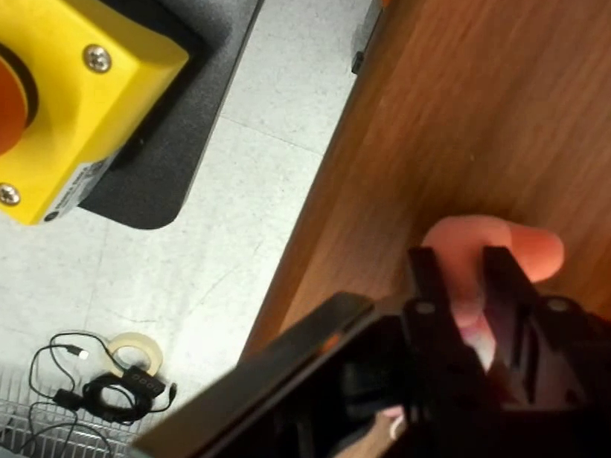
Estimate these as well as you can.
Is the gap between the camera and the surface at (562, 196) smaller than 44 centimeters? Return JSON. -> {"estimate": true}
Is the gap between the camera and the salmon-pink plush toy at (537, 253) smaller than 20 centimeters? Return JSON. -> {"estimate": true}
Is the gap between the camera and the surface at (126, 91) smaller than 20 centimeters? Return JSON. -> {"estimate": true}
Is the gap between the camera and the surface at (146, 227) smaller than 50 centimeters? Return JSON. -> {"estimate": true}
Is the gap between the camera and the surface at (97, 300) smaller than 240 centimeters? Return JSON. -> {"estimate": true}
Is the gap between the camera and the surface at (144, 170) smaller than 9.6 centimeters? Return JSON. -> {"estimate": false}
